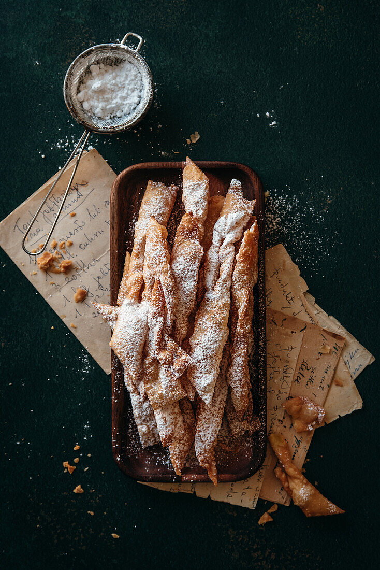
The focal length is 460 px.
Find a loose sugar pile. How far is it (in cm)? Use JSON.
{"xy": [111, 90], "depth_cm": 40.3}
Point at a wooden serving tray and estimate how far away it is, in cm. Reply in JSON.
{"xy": [122, 403], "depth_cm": 39.9}
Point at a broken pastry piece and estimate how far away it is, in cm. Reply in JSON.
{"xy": [299, 482], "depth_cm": 40.5}
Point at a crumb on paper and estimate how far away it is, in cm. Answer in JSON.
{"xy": [304, 413], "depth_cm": 40.9}
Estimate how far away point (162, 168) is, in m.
0.402
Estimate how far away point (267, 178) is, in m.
0.423
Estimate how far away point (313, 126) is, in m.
0.424
